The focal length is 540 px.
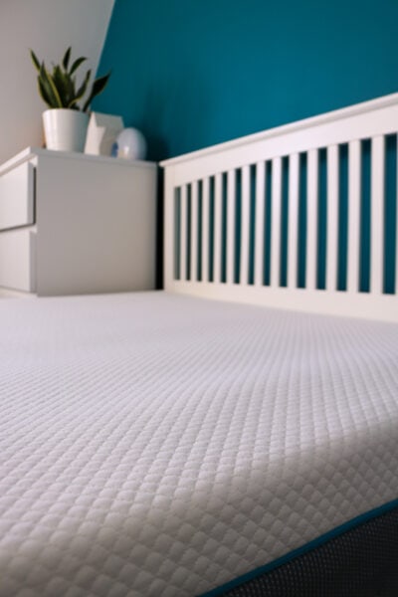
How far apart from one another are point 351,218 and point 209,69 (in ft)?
3.11

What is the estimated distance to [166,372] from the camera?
0.61 m

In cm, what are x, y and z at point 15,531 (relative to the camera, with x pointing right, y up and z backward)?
(-9, -12, -27)

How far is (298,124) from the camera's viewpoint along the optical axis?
4.56 ft

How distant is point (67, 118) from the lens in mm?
2027

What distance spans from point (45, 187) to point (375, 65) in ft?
3.64

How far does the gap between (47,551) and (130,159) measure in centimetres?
191

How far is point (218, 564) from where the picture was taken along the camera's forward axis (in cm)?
31

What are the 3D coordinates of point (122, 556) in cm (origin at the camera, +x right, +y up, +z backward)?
(-4, -13, -28)

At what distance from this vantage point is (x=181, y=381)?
22.5 inches

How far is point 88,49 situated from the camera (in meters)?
2.56

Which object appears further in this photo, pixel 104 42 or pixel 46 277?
pixel 104 42

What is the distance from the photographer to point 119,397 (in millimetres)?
504

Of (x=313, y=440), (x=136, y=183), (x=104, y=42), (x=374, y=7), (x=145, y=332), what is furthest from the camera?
(x=104, y=42)

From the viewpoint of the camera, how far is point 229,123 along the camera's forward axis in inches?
71.9

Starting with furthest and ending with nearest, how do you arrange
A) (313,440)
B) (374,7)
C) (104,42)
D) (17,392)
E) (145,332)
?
(104,42) → (374,7) → (145,332) → (17,392) → (313,440)

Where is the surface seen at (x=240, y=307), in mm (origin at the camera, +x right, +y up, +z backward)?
(107, -24, -1384)

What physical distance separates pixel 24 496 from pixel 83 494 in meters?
0.03

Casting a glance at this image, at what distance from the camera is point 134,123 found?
2385 mm

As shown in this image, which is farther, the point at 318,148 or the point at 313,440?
the point at 318,148

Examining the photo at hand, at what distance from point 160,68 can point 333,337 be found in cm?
170

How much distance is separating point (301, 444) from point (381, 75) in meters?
1.19

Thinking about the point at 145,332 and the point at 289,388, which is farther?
the point at 145,332
